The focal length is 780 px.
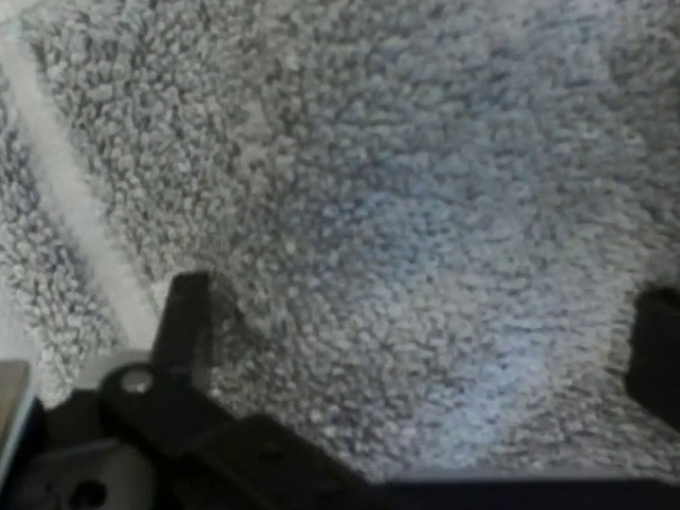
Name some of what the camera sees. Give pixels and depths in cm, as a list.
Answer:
- towel [419,98]: 15.5 cm

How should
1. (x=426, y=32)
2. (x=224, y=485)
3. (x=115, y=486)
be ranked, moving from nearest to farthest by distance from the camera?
(x=224, y=485) → (x=115, y=486) → (x=426, y=32)

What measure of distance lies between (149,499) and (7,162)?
0.092m

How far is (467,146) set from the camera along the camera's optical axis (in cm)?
15.6

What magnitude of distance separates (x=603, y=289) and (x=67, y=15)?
0.125 m

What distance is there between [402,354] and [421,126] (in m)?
0.049

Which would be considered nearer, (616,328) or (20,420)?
(20,420)

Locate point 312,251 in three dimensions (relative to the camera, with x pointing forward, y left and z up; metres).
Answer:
(0.166, 0.006, 0.001)

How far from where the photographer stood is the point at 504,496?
95mm

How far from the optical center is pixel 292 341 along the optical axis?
0.565 feet

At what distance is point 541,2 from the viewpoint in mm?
147

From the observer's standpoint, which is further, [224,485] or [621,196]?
[621,196]

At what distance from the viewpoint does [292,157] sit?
0.161m

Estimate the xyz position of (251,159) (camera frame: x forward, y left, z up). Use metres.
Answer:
(0.163, 0.019, 0.020)

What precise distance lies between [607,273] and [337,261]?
0.054 m

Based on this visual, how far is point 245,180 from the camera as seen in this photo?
0.539 ft

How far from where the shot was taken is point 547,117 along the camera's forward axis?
153 mm

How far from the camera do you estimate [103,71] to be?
162mm
